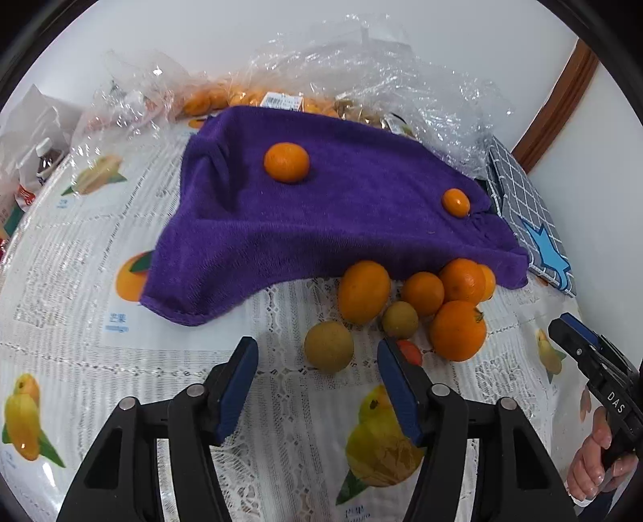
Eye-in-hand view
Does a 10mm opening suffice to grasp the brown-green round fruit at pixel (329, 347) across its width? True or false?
false
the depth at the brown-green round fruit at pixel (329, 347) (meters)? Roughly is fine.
~0.12m
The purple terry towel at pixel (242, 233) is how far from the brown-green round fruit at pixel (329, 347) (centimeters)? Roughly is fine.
~7cm
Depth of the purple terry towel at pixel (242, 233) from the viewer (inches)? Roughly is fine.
~5in
